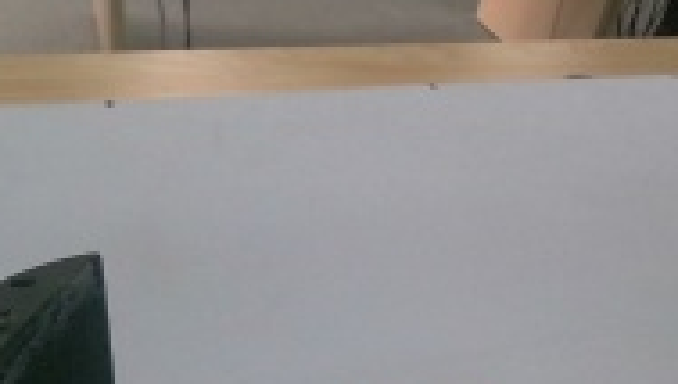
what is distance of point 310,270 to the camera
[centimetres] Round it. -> 34
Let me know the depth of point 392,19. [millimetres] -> 2360
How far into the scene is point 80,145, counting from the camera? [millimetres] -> 392
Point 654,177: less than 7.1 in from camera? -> Nope.
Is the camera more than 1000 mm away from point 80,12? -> Yep.
